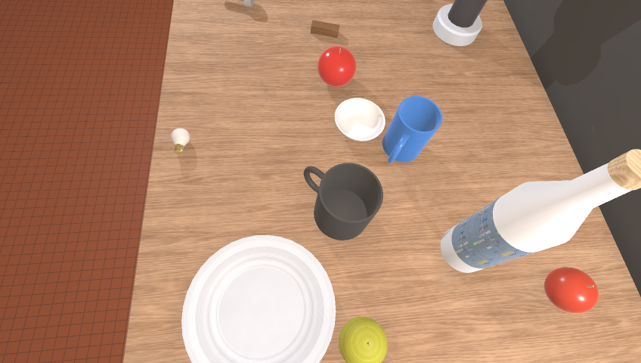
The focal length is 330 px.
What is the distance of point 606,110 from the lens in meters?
0.58

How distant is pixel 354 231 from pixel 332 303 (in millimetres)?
107

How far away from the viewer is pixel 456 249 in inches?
19.24

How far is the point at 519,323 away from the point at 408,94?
44.4cm

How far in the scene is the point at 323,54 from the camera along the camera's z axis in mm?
609

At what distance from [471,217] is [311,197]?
24.7 centimetres

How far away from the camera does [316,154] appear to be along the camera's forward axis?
58.6cm

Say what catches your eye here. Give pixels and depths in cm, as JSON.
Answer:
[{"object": "bottle", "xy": [536, 215], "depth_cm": 34.5}, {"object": "mug", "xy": [418, 119], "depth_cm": 58.4}, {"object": "bowl", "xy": [359, 119], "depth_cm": 62.2}]

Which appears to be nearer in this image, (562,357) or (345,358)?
(345,358)

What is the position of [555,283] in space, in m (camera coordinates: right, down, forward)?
(0.351, 0.151, 0.486)

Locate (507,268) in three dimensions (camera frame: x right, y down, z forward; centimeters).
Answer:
(30.5, 14.2, 53.2)

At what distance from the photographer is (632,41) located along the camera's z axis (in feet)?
1.74

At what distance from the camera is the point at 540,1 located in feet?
2.33

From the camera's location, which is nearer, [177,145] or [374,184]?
[374,184]

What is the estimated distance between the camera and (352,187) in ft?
1.78

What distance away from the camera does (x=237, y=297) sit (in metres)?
0.47

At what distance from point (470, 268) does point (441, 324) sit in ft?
0.31

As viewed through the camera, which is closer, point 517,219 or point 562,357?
point 517,219
